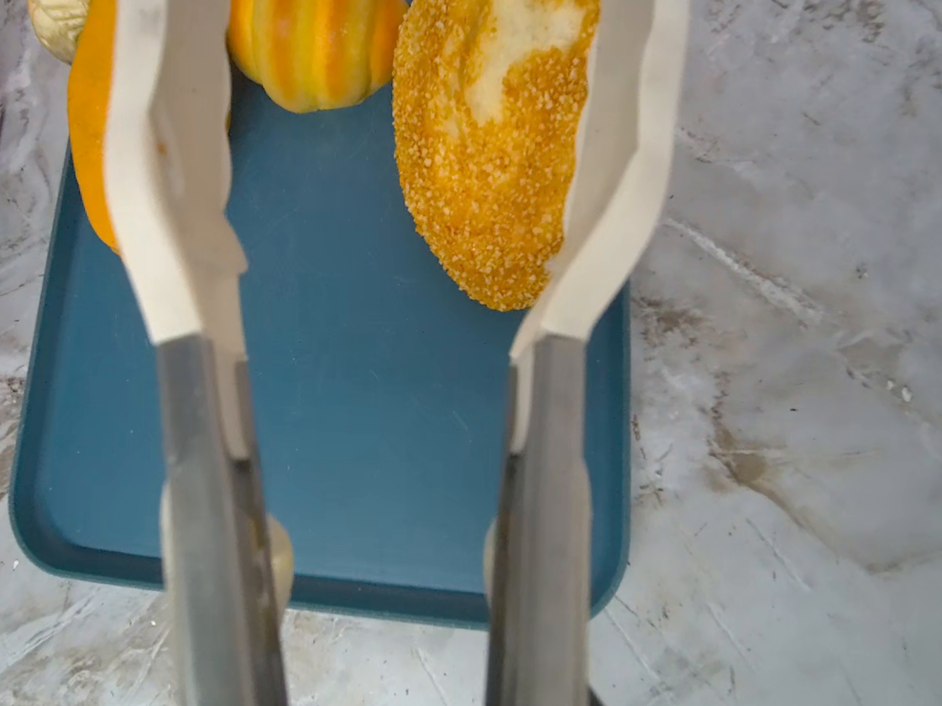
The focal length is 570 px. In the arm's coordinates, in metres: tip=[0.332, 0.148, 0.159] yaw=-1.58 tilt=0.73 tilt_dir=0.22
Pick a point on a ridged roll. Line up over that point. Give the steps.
Ridged roll: at (315, 18)
Going straight down, the gripper lands at: (458, 564)
Error right in the picture ≈ -0.048 m
Error up in the picture ≈ 0.205 m
Picture right, in the arm's axes = (cos(yaw), sin(yaw)) = (cos(-1.58), sin(-1.58)) = (-0.009, -1.000)
Picture up, in the arm's axes = (-sin(yaw), cos(yaw)) = (1.000, -0.009)
Move = error right * picture right + error up * picture up = -0.048 * (-0.009, -1.000) + 0.205 * (1.000, -0.009) = (0.205, 0.046) m
Target = tip + move = (0.332, 0.148) + (0.205, 0.046) = (0.537, 0.194) m
Distance to move = sqrt(0.205^2 + 0.046^2) = 0.210 m
Lined up already (within 0.02 m)? 0.210 >= 0.02, so no
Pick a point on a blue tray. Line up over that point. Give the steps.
Blue tray: at (367, 411)
Going straight down, the gripper lands at: (458, 564)
Error right in the picture ≈ -0.037 m
Error up in the picture ≈ 0.058 m
Picture right, in the arm's axes = (cos(yaw), sin(yaw)) = (cos(-1.58), sin(-1.58)) = (-0.009, -1.000)
Picture up, in the arm's axes = (-sin(yaw), cos(yaw)) = (1.000, -0.009)
Move = error right * picture right + error up * picture up = -0.037 * (-0.009, -1.000) + 0.058 * (1.000, -0.009) = (0.058, 0.036) m
Target = tip + move = (0.332, 0.148) + (0.058, 0.036) = (0.390, 0.184) m
Distance to move = sqrt(0.058^2 + 0.036^2) = 0.068 m
Lined up already (within 0.02 m)? 0.068 >= 0.02, so no
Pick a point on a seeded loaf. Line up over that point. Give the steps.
Seeded loaf: at (491, 105)
Going straight down, the gripper lands at: (458, 564)
Error right in the picture ≈ 0.022 m
Error up in the picture ≈ 0.149 m
Picture right, in the arm's axes = (cos(yaw), sin(yaw)) = (cos(-1.58), sin(-1.58)) = (-0.009, -1.000)
Picture up, in the arm's axes = (-sin(yaw), cos(yaw)) = (1.000, -0.009)
Move = error right * picture right + error up * picture up = 0.022 * (-0.009, -1.000) + 0.149 * (1.000, -0.009) = (0.149, -0.023) m
Target = tip + move = (0.332, 0.148) + (0.149, -0.023) = (0.481, 0.125) m
Distance to move = sqrt(0.149^2 + (-0.023)^2) = 0.151 m
Lined up already (within 0.02 m)? 0.151 >= 0.02, so no
